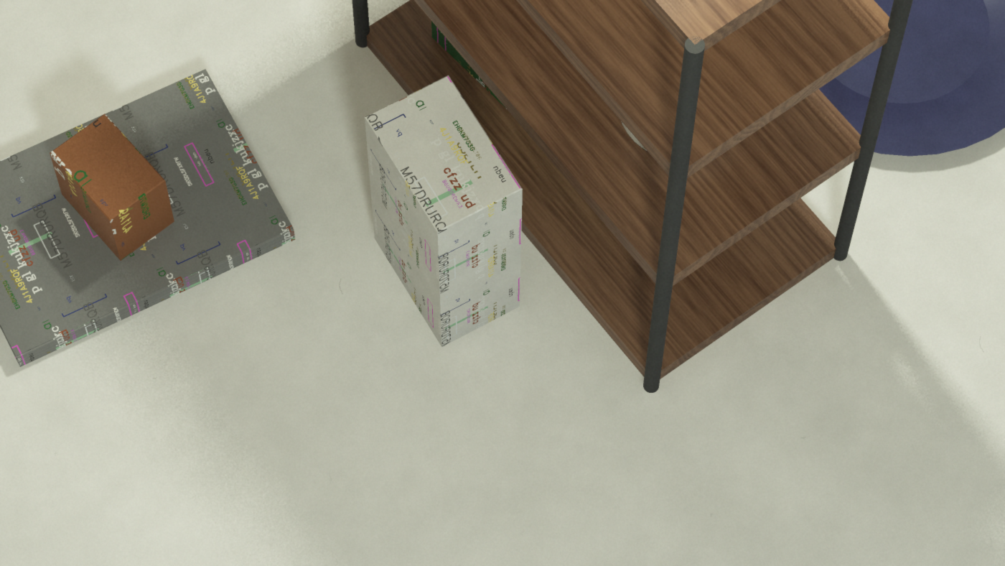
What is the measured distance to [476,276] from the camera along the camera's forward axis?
193.5 centimetres

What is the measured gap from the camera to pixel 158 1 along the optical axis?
212.3 centimetres

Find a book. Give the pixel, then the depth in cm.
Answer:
(80, 270), 201.1 cm

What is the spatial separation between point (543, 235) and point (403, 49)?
180mm

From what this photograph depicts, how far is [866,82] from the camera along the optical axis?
2.092 metres

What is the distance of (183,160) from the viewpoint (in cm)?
204.8

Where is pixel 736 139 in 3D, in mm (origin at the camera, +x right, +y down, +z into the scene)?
(140, -86, 1726)

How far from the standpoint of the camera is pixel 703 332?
1995 millimetres

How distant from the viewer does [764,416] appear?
198.5 cm

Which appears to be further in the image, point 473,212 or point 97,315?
point 97,315

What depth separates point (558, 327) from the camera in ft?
6.603

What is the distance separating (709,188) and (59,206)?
0.473 meters

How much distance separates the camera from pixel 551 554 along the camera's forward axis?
1.942m

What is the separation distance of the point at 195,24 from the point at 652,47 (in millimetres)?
490

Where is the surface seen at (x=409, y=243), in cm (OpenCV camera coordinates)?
(-6.2, -2.7, 193.8)

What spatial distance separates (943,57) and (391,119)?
456 millimetres

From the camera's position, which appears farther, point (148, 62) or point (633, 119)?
point (148, 62)

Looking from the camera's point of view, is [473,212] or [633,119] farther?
[473,212]
